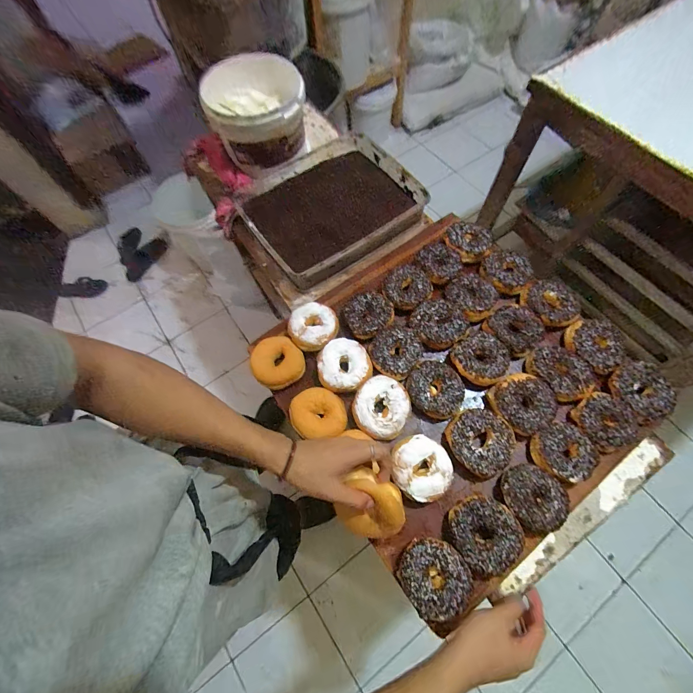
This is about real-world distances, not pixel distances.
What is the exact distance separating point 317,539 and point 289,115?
51.40 inches

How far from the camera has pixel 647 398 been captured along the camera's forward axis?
561 mm

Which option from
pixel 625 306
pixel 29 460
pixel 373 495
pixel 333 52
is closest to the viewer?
pixel 29 460

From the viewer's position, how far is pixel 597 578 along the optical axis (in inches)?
47.00

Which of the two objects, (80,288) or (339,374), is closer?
(339,374)

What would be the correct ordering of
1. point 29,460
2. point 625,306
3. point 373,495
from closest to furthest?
1. point 29,460
2. point 373,495
3. point 625,306

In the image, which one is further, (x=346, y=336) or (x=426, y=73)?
(x=426, y=73)

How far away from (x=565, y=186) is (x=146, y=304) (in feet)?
6.591

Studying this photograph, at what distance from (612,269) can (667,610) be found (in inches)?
49.08

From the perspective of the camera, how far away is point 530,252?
59.65 inches

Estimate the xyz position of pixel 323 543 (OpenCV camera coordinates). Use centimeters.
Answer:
(-8.1, 71.8, 121.7)

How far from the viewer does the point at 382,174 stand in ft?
2.612

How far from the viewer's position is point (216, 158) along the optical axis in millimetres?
911

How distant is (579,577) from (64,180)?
318.9cm

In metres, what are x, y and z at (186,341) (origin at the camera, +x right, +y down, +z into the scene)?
(-0.801, -0.023, 1.676)

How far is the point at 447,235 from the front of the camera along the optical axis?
2.393 feet

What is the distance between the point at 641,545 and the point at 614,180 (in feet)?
4.446

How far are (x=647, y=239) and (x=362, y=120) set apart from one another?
1.614m

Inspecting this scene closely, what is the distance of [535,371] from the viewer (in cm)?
59.3

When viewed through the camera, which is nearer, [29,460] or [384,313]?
[29,460]

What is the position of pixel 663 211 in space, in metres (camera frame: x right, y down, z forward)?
(1.089, -0.464, 1.126)

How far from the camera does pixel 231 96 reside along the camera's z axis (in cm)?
83.0

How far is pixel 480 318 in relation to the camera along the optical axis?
2.108 ft
